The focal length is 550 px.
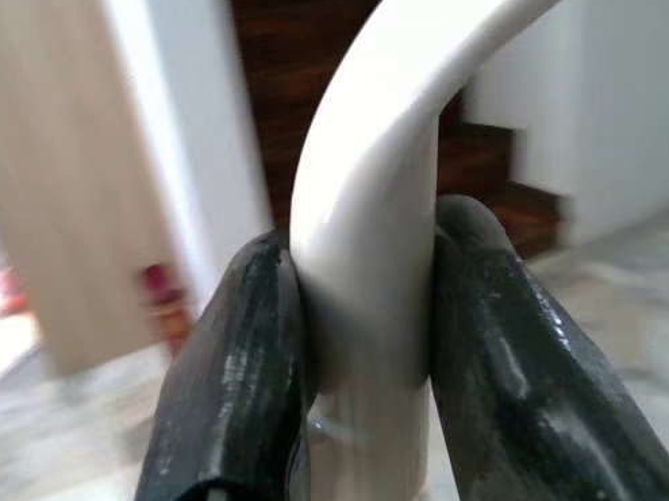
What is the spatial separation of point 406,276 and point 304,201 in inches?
0.68

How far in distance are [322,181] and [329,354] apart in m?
0.026

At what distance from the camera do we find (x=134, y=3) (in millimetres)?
948

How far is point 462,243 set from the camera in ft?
0.247

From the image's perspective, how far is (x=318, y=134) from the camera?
0.072 metres

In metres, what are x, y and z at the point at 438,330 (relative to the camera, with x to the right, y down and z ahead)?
(0.014, 0.011, 0.076)

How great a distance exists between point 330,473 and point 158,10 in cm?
99.9

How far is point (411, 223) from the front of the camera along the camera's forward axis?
70 millimetres

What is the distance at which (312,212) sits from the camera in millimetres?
73

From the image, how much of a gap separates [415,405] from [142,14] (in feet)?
3.281

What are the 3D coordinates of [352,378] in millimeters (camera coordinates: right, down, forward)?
(3, 20, 83)

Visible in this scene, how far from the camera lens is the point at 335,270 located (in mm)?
74

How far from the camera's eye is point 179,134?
39.31 inches

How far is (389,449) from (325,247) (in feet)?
0.134

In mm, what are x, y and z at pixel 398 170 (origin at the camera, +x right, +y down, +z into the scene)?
(8, -10, 68)

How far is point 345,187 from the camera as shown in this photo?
0.069m

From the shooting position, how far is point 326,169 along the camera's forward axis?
70 mm
